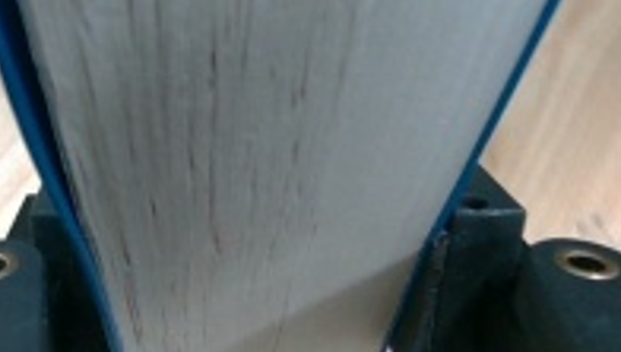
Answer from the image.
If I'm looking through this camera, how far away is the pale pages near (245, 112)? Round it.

0.06m

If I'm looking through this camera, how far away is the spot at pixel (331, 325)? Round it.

0.08m

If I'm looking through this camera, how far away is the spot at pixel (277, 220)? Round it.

0.07m

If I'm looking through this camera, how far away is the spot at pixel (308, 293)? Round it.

0.08m

